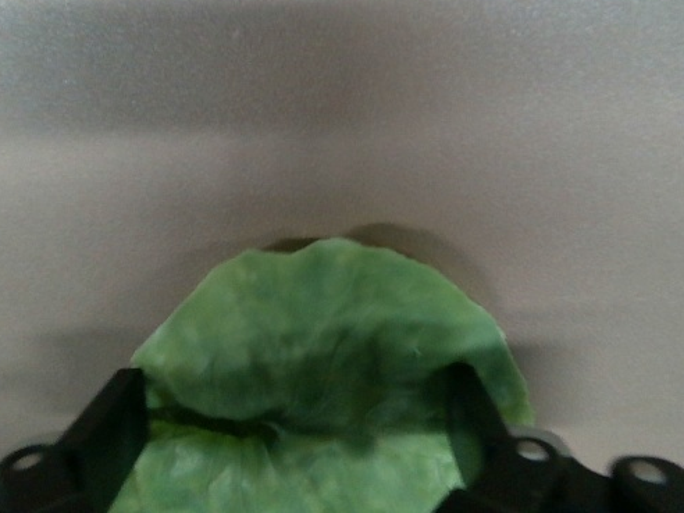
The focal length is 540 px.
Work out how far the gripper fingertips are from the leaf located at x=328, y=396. Roughly 1.1 inches
